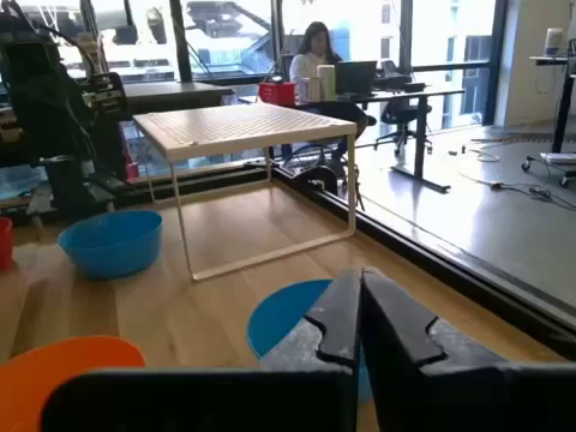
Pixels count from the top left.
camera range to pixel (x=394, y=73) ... 3263mm
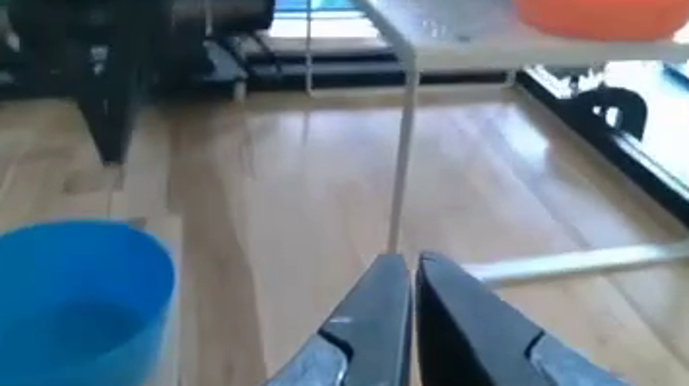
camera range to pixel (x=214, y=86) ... 621mm
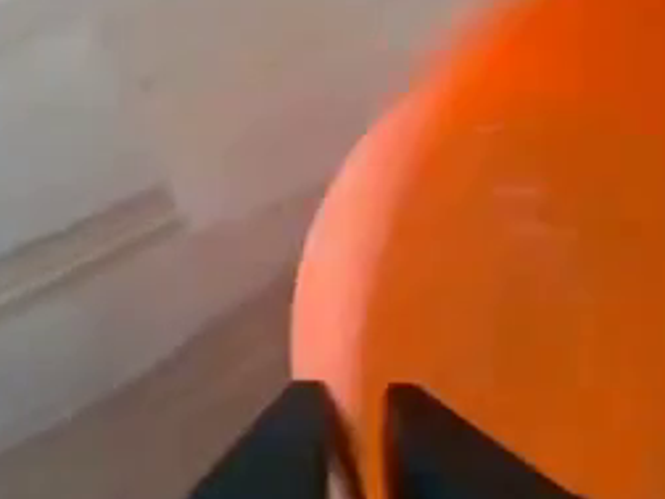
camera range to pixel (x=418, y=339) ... 154mm
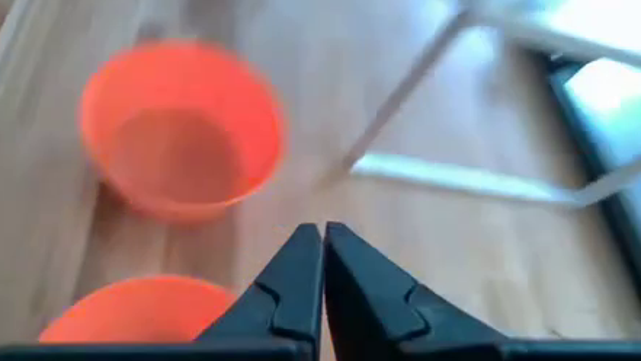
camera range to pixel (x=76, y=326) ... 196mm
